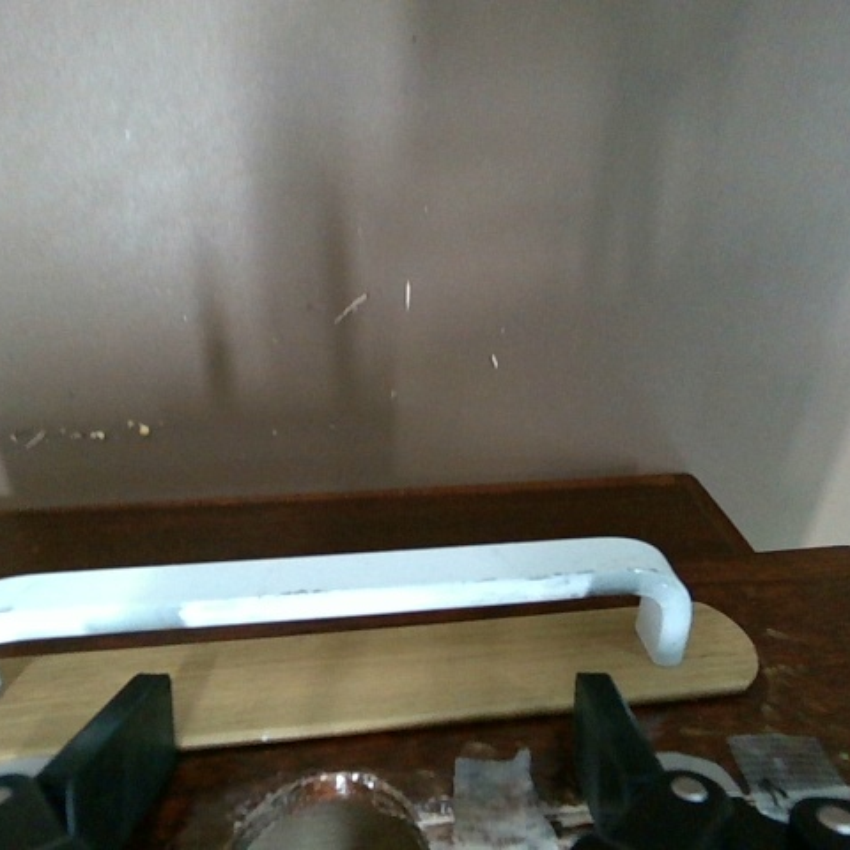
| gripper tip distance to the handle | 0.06 m. |
